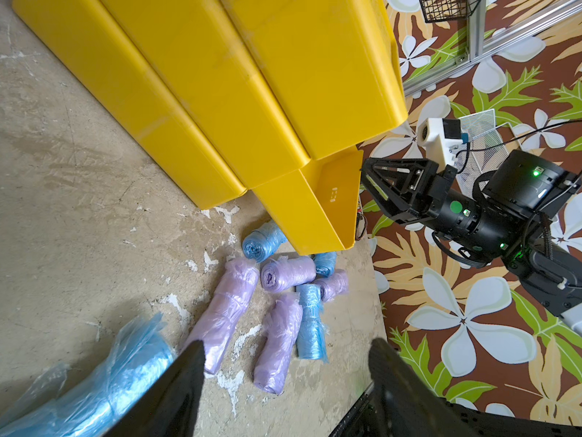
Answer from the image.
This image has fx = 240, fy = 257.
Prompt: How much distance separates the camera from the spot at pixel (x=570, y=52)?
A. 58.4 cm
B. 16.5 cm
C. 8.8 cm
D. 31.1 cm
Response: A

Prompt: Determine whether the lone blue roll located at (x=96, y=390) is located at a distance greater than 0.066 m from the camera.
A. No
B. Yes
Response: B

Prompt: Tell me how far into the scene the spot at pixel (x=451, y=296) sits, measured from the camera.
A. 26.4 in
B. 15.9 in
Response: A

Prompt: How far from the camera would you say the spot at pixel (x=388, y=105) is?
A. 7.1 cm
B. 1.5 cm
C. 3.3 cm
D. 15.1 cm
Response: D

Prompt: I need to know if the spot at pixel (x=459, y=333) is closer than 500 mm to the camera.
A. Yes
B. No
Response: B

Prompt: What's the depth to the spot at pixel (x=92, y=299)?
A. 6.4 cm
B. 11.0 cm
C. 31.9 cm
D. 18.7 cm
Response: D

